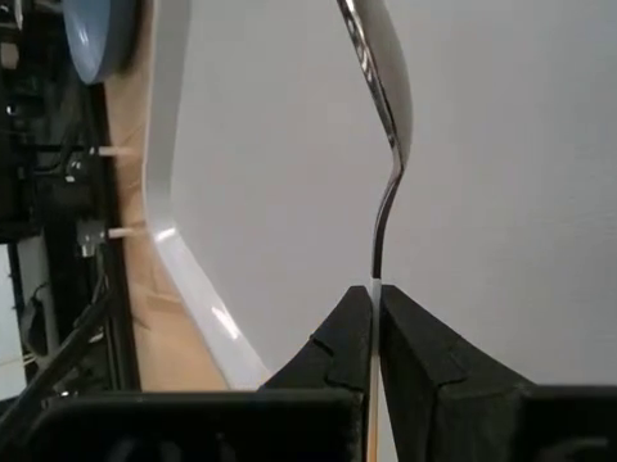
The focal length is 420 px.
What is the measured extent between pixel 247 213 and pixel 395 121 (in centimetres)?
20.1

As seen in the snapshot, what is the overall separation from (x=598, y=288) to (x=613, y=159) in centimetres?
3.8

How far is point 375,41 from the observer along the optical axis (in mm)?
89

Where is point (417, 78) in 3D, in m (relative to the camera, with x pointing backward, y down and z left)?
(-0.163, -0.060, -0.043)

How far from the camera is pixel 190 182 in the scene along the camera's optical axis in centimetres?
35.4

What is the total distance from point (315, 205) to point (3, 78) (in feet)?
3.06

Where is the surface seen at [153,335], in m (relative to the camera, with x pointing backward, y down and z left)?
(-0.505, 0.124, 0.183)

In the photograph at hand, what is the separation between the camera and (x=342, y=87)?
0.646 feet

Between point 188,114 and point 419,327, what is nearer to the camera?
point 419,327

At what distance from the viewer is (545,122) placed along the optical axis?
12.6 cm

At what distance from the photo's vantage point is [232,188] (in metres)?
0.30

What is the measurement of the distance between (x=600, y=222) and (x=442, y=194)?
56mm

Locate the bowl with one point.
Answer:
(99, 34)

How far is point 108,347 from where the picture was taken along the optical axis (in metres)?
0.60

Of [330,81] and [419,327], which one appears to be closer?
[419,327]

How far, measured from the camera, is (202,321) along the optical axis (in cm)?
31.5

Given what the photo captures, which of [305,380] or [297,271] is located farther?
[297,271]

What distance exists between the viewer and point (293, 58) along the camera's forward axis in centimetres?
22.5
